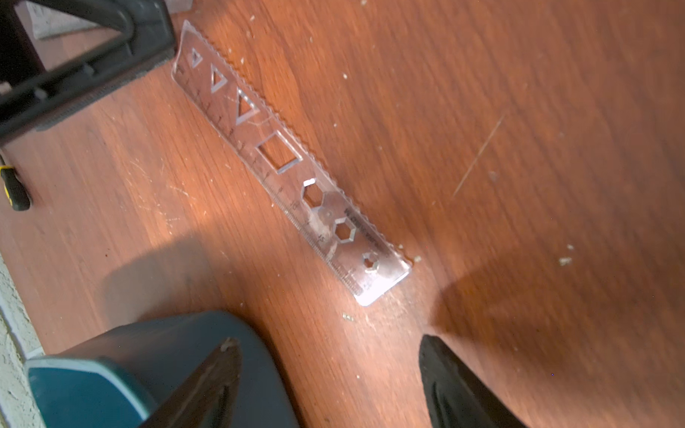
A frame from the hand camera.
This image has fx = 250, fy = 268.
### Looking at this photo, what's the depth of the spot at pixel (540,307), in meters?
Approx. 0.099 meters.

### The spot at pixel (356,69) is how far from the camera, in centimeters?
Approx. 10.8 centimeters.

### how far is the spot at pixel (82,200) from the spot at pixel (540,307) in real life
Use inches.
Approx. 14.4 inches.

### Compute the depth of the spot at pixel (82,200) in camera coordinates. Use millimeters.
Approx. 241 millimeters.

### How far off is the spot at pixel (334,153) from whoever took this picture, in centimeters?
Approx. 12.0 centimeters.

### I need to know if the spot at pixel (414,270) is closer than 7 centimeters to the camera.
No.

